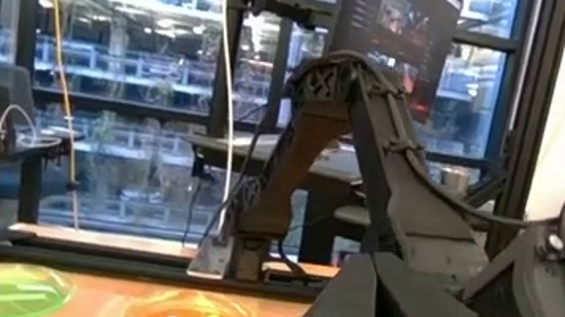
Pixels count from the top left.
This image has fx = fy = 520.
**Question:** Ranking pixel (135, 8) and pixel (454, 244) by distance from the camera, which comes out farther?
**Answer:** Pixel (135, 8).

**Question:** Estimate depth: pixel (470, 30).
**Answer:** Roughly 11.3 feet.

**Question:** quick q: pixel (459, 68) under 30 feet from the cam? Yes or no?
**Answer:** Yes.

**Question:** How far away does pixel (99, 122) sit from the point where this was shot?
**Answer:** Roughly 11.0 feet.

